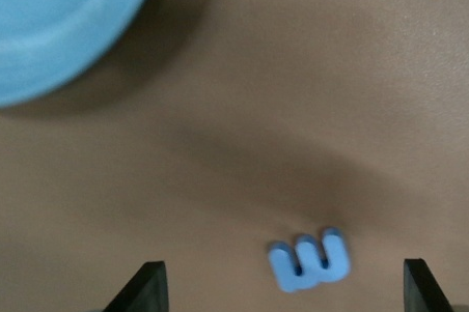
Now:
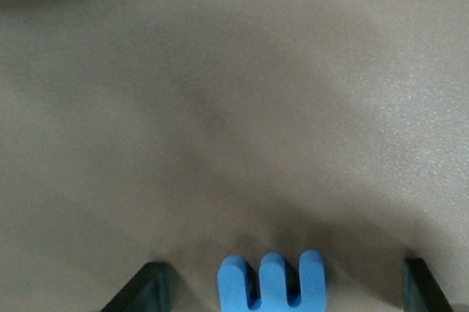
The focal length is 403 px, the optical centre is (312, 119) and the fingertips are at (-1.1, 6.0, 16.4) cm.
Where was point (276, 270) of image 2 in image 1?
[308, 246]
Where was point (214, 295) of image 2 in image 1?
[269, 271]
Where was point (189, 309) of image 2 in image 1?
[254, 283]
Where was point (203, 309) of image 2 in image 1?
[264, 281]
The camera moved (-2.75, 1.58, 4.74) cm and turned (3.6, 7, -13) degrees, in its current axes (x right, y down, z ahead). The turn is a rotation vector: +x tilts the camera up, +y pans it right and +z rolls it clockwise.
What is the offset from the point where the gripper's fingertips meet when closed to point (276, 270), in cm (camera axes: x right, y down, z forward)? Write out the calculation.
Match in image 1: (308, 246)
Lens distortion: small
Corrected for the turn = (308, 246) rotated by (-3.6, -7, 13) degrees = (226, 266)
Disparity in x = 226 - 276 = -50 px
Pixels from centre = 226 - 312 = -86 px
Depth = (focal length * move right - pixels from centre * move ahead) / disparity = (403 * (-2.75) - (-86) * 4.74) / (-50) = (-1108.25 - (-407.64)) / (-50) = -700.61 / (-50) = 14.0 cm
Right of the camera = (x - centre x) * depth / focal length = (276 - 312) * 14.0 / 403 = -1.3 cm
Down from the camera = (y - centre y) * depth / focal length = (270 - 119) * 14.0 / 403 = 5.2 cm
From the fingertips = (right, down, depth) - fingertips = (-1.3, 5.2, 14.0) - (-1.1, 6.0, 16.4) = (-0.2, -0.8, -2.4) cm
If I closed now, would that point be between the fingertips? yes
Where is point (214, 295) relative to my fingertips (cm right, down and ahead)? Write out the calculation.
Match in image 1: (269, 271)
Lens distortion: small
Corrected for the turn = (269, 271) rotated by (-3.6, -7, 13) degrees = (179, 285)
Disparity in x = 179 - 214 = -35 px
Pixels from centre = 179 - 312 = -133 px
Depth = (focal length * move right - pixels from centre * move ahead) / disparity = (403 * (-2.75) - (-133) * 4.74) / (-35) = (-1108.25 - (-630.42)) / (-35) = -477.83 / (-35) = 13.7 cm
Right of the camera = (x - centre x) * depth / focal length = (214 - 312) * 13.7 / 403 = -3.3 cm
Down from the camera = (y - centre y) * depth / focal length = (295 - 119) * 13.7 / 403 = 6.0 cm
From the fingertips = (right, down, depth) - fingertips = (-3.3, 6.0, 13.7) - (-1.1, 6.0, 16.4) = (-2.2, 0.0, -2.7) cm
If I closed now, would that point be between the fingertips? maybe
